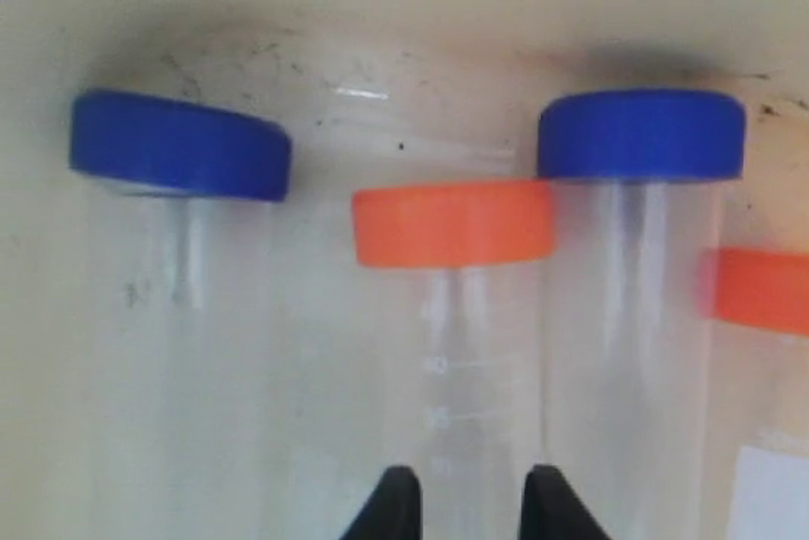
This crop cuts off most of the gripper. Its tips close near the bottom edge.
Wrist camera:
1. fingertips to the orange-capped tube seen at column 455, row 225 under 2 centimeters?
no
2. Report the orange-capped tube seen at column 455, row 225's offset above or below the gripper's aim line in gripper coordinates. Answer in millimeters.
46 millimeters up
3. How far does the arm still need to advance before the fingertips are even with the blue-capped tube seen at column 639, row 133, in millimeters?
12 millimeters
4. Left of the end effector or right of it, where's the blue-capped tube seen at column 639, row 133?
right
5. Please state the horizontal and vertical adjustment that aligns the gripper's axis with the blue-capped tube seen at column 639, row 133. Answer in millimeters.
26 millimeters right, then 60 millimeters up
